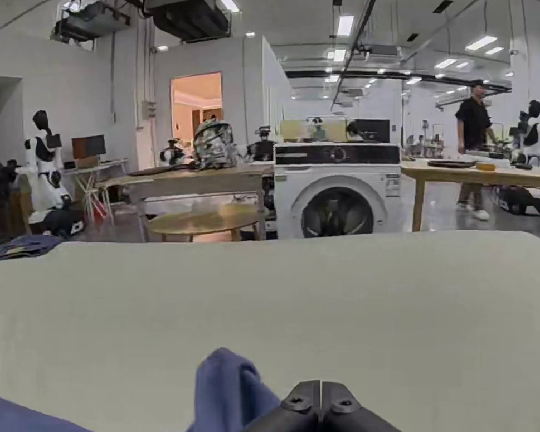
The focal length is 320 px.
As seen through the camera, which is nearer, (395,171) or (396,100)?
(395,171)

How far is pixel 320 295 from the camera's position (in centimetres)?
60.7

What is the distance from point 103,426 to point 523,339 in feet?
2.061

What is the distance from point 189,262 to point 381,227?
0.973 meters

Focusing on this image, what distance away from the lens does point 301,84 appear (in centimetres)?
794.7

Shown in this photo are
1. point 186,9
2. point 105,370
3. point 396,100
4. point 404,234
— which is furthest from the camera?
point 396,100

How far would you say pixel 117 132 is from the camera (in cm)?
578.6

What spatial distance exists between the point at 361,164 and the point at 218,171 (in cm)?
72.3

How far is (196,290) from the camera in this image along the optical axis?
66.7 centimetres

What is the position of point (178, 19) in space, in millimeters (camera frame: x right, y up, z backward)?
(-1691, 3410, -4800)

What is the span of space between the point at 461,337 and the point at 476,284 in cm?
22.3

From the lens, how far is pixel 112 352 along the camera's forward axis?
0.456 m

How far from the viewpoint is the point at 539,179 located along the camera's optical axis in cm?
124.8

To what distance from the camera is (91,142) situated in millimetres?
5012

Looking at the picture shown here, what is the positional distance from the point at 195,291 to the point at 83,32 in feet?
21.392

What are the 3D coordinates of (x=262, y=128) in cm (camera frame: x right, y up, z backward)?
(-8.5, 80.8, -288.0)

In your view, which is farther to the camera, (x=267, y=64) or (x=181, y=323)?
(x=267, y=64)

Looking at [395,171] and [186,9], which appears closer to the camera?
[395,171]

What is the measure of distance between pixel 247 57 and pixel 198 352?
6.520 meters

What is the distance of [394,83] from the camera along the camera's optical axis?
717.2 cm

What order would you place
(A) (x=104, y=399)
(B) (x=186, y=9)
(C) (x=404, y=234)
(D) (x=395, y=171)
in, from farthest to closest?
(B) (x=186, y=9) > (D) (x=395, y=171) > (C) (x=404, y=234) > (A) (x=104, y=399)

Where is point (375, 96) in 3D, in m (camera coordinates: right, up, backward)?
(2.581, 3.078, -7.398)

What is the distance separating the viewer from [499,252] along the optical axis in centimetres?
72.9
